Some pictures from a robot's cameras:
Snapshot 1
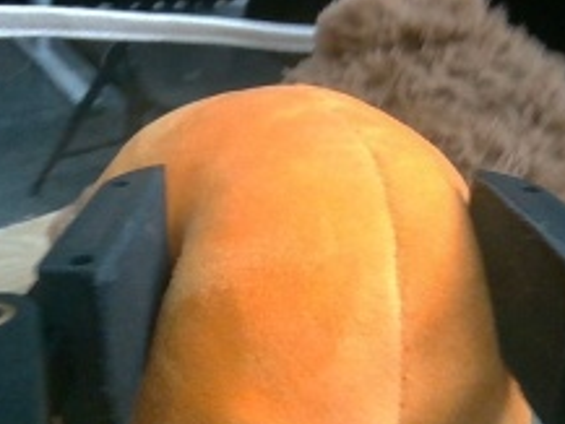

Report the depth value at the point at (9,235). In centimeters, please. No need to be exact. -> 39 cm
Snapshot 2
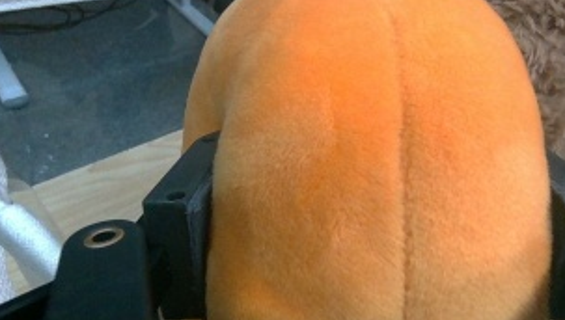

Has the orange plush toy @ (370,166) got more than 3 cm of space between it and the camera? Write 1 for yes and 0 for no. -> 1
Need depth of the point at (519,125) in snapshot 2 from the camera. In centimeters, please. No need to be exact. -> 7 cm
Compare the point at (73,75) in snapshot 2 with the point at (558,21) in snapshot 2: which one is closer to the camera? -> the point at (558,21) in snapshot 2
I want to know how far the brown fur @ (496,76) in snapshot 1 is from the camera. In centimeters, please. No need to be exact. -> 19 cm
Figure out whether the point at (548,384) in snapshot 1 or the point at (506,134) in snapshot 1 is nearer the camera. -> the point at (548,384) in snapshot 1
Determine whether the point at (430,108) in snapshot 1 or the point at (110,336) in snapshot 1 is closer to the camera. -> the point at (110,336) in snapshot 1
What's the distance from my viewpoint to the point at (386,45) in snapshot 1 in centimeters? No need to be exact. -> 19 cm
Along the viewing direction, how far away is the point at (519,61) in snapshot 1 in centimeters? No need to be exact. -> 20 cm
